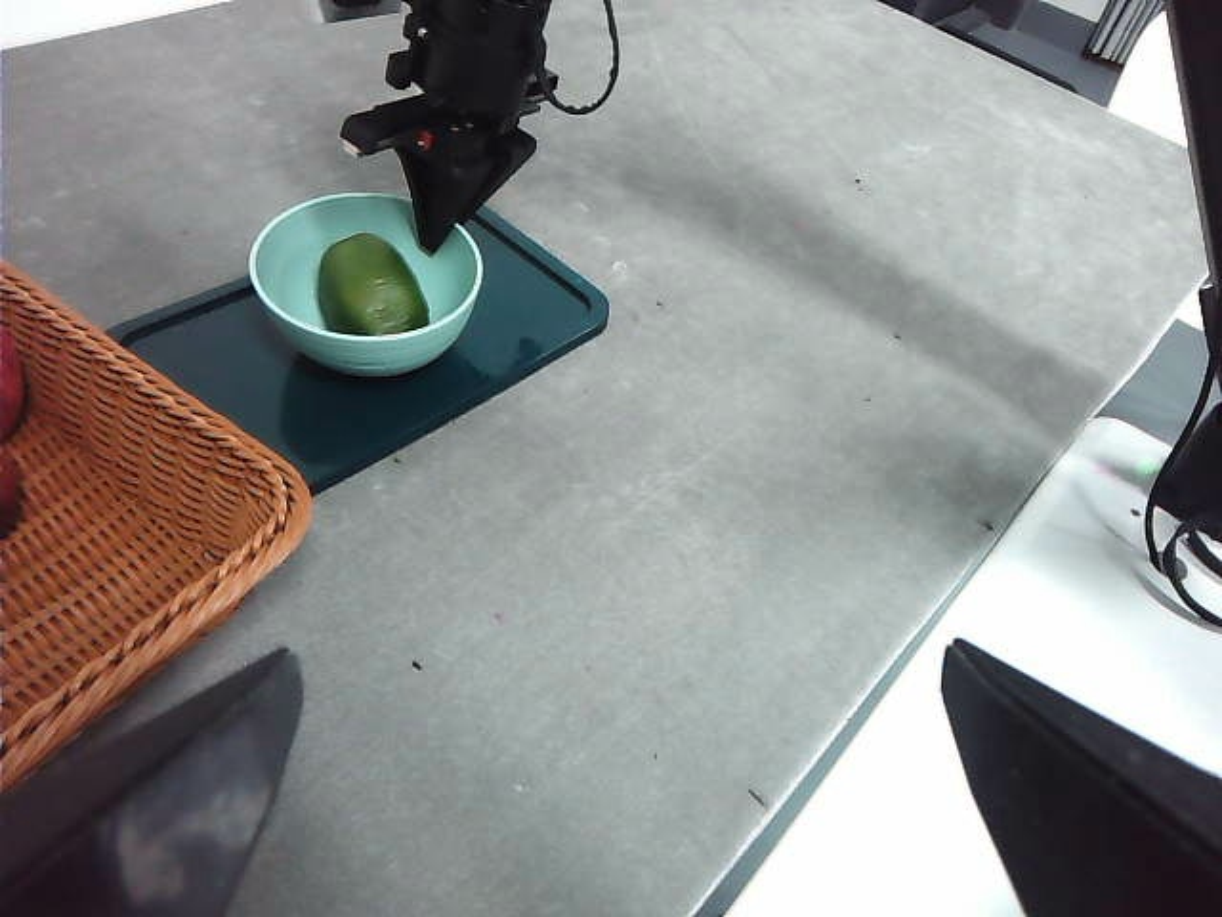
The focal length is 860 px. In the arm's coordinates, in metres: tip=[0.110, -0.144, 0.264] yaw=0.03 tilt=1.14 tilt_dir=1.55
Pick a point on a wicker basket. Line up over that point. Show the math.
Wicker basket: at (113, 497)
Where the gripper would land: below the picture
Error right in the picture ~ -0.225 m
Error up in the picture ~ 0.221 m
Picture right, in the arm's axes = (cos(yaw), sin(yaw)) = (cos(0.03), sin(0.03)) = (1.000, 0.030)
Picture up, in the arm's axes = (-sin(yaw), cos(yaw)) = (-0.030, 1.000)
Move = error right * picture right + error up * picture up = -0.225 * (1.000, 0.030) + 0.221 * (-0.030, 1.000) = (-0.232, 0.214) m
Goal = tip + move = (0.110, -0.144) + (-0.232, 0.214) = (-0.122, 0.070) m
Distance to move = sqrt((-0.232)**2 + 0.214**2) = 0.316 m
Lined up to begin with (within 0.02 m)? 0.316 >= 0.02, so no
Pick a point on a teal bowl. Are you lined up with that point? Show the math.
Teal bowl: at (409, 344)
Where the gripper would land: below the picture
Error right in the picture ~ -0.095 m
Error up in the picture ~ 0.306 m
Picture right, in the arm's axes = (cos(yaw), sin(yaw)) = (cos(0.03), sin(0.03)) = (1.000, 0.030)
Picture up, in the arm's axes = (-sin(yaw), cos(yaw)) = (-0.030, 1.000)
Move = error right * picture right + error up * picture up = -0.095 * (1.000, 0.030) + 0.306 * (-0.030, 1.000) = (-0.104, 0.303) m
Goal = tip + move = (0.110, -0.144) + (-0.104, 0.303) = (0.006, 0.159) m
Distance to move = sqrt((-0.104)**2 + 0.303**2) = 0.320 m
Lined up (within 0.02 m)? 0.320 >= 0.02, so no
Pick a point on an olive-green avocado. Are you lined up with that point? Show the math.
Olive-green avocado: at (371, 283)
Where the gripper would land: below the picture
Error right in the picture ~ -0.122 m
Error up in the picture ~ 0.347 m
Picture right, in the arm's axes = (cos(yaw), sin(yaw)) = (cos(0.03), sin(0.03)) = (1.000, 0.030)
Picture up, in the arm's axes = (-sin(yaw), cos(yaw)) = (-0.030, 1.000)
Move = error right * picture right + error up * picture up = -0.122 * (1.000, 0.030) + 0.347 * (-0.030, 1.000) = (-0.132, 0.343) m
Goal = tip + move = (0.110, -0.144) + (-0.132, 0.343) = (-0.022, 0.199) m
Distance to move = sqrt((-0.132)**2 + 0.343**2) = 0.368 m
Lined up (within 0.02 m)? 0.368 >= 0.02, so no
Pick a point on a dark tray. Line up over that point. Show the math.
Dark tray: at (516, 325)
Where the gripper would land: below the picture
Error right in the picture ~ -0.044 m
Error up in the picture ~ 0.378 m
Picture right, in the arm's axes = (cos(yaw), sin(yaw)) = (cos(0.03), sin(0.03)) = (1.000, 0.030)
Picture up, in the arm's axes = (-sin(yaw), cos(yaw)) = (-0.030, 1.000)
Move = error right * picture right + error up * picture up = -0.044 * (1.000, 0.030) + 0.378 * (-0.030, 1.000) = (-0.055, 0.377) m
Goal = tip + move = (0.110, -0.144) + (-0.055, 0.377) = (0.055, 0.233) m
Distance to move = sqrt((-0.055)**2 + 0.377**2) = 0.381 m
Lined up to begin with (within 0.02 m)? 0.381 >= 0.02, so no
